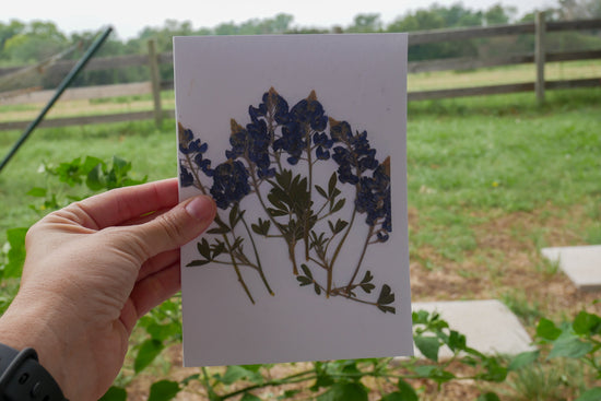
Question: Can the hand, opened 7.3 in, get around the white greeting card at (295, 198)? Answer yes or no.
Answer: Yes.

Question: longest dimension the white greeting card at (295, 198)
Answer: ~6.9 in.

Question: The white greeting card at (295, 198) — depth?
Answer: ~17.3 in.

